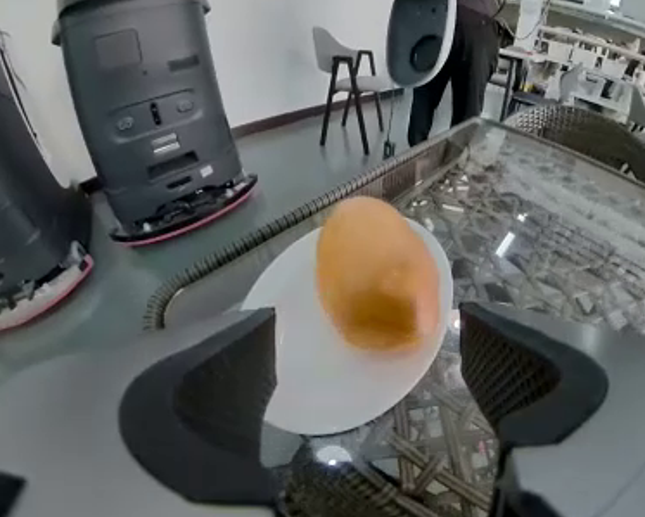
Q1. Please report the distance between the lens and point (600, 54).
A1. Approx. 4.7 feet.

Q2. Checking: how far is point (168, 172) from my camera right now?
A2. Approx. 3.1 feet.

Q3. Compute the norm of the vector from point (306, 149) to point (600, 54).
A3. Approx. 12.9 feet.

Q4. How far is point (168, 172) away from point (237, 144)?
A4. Approx. 3.1 feet.

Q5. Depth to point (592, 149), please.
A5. Approx. 1.5 feet.

